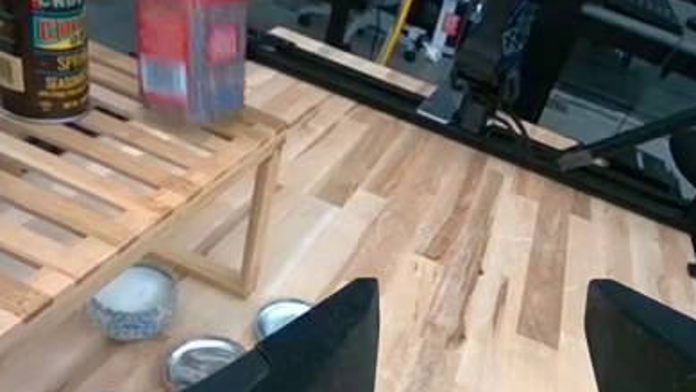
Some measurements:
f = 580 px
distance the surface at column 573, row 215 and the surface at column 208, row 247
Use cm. about 47 centimeters
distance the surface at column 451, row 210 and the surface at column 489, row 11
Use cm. about 27 centimeters
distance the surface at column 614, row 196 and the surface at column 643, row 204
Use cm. about 4 centimeters
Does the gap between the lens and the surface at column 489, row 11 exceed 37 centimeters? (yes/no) yes
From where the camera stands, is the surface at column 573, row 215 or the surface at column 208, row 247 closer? the surface at column 208, row 247
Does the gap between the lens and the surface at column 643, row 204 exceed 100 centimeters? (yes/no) no
